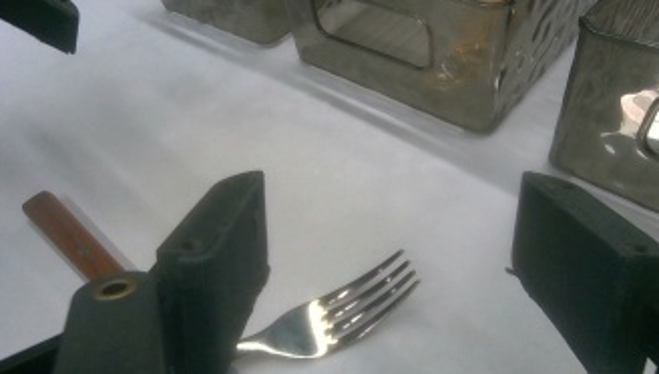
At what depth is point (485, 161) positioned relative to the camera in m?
0.22

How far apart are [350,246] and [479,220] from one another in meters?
0.06

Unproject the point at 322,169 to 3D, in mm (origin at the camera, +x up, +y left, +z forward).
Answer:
(9, 3, 237)

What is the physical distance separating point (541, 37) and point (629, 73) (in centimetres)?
7.7

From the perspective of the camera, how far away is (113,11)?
0.42 m

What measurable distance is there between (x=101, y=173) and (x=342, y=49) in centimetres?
16.4

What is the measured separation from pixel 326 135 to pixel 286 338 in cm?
11.9

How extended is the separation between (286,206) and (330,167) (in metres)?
0.03

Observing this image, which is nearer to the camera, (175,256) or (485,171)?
(175,256)

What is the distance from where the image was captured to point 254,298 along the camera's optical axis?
0.09 metres

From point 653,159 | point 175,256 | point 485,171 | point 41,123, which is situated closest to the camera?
point 175,256

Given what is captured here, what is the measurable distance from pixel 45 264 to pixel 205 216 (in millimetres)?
199

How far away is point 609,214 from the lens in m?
0.08

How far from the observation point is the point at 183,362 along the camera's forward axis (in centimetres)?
7.0

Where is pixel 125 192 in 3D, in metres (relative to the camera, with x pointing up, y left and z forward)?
(-0.003, 0.116, 0.255)

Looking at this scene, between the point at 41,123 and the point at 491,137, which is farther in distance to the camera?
the point at 41,123

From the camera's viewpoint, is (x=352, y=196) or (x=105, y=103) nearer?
(x=352, y=196)

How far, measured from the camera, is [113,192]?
257 mm

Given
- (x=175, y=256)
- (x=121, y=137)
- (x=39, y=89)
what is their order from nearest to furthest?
(x=175, y=256), (x=121, y=137), (x=39, y=89)

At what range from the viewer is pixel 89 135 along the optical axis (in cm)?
29.6

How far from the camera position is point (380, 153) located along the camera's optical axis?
0.24m

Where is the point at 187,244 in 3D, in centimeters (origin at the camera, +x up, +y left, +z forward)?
(-0.9, 2.2, 7.1)

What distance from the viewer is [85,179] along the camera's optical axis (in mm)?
268
